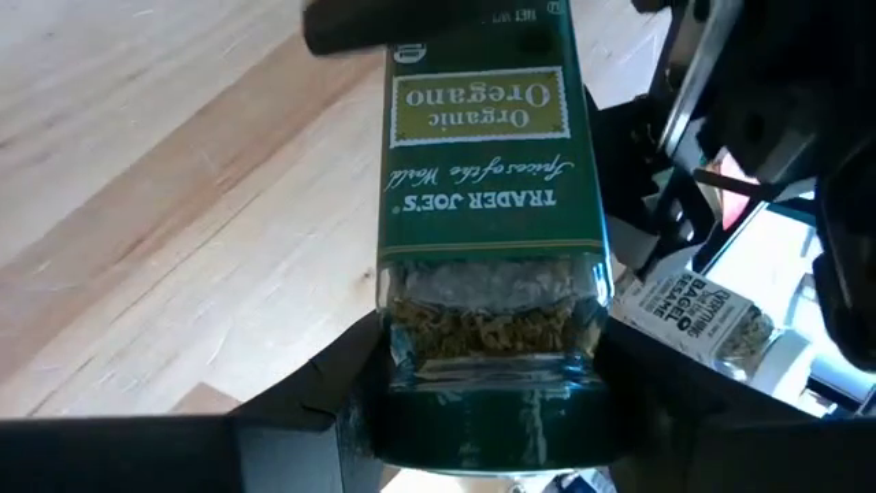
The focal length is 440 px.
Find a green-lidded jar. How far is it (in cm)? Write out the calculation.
Position in the image: (494, 281)
Edge pixels: (378, 246), (603, 231)
Span in the image = sqrt((603 - 378)^2 + (246 - 231)^2) = 225 px
Real span: about 4.1 cm
Depth = focal length * real span / span in the image = 440 * 4.1 / 225 = 8.0 cm
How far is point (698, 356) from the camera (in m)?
0.259
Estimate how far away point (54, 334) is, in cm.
16.1
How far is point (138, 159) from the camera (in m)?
0.154
